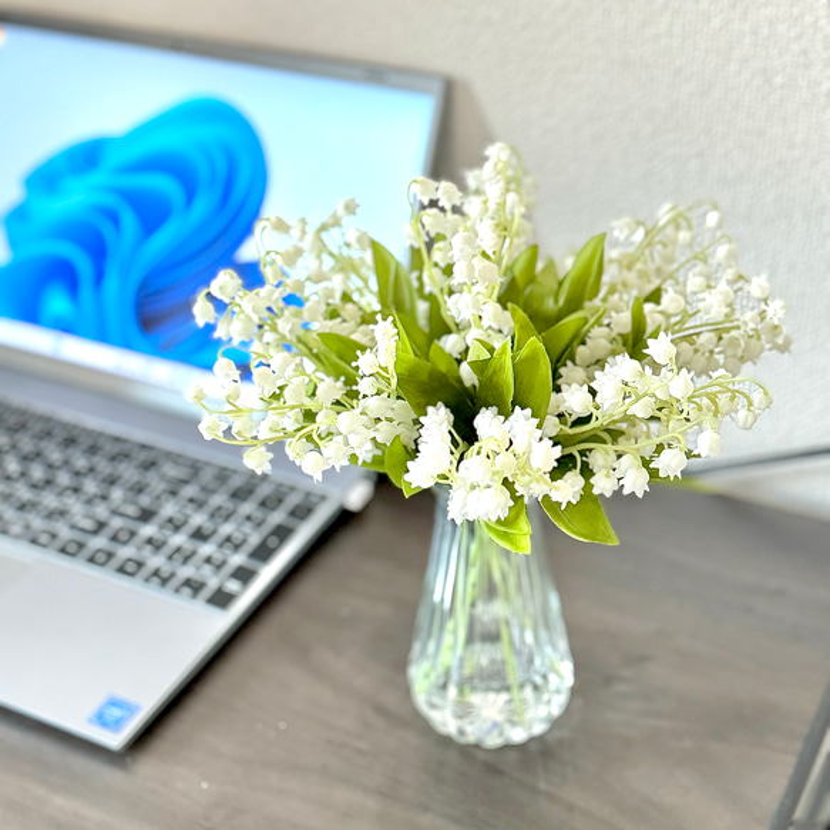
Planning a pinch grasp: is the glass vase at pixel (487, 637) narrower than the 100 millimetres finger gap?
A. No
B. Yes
B. Yes
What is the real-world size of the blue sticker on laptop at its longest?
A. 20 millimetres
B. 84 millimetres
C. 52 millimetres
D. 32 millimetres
A. 20 millimetres
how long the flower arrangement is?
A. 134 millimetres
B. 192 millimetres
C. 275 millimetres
B. 192 millimetres
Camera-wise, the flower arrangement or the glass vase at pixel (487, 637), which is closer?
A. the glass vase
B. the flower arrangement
B. the flower arrangement
